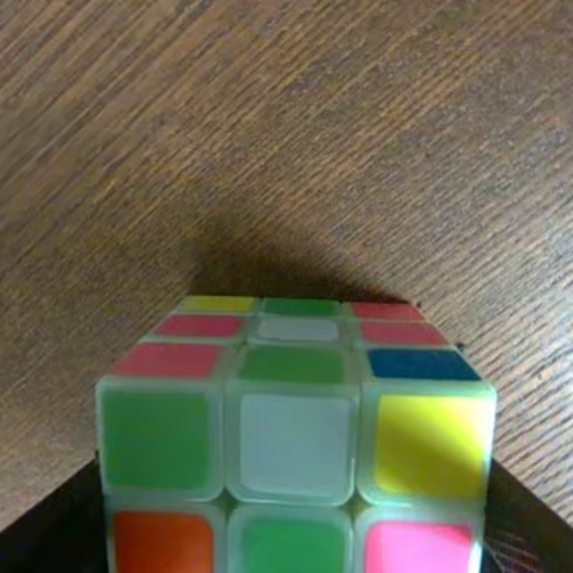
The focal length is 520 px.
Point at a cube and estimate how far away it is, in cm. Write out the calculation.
Position in the image: (292, 387)
Endpoints: (226, 422), (357, 427)
Span in the image = √((357 − 226)² + (427 − 422)²) = 131 px
Actual span ≈ 1.8 cm
Distance = focal length × actual span ÷ span in the image = 520 × 1.8 ÷ 131 = 7.1 cm
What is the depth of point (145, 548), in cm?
7.7
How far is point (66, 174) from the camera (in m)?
0.123
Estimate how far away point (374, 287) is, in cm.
12.4
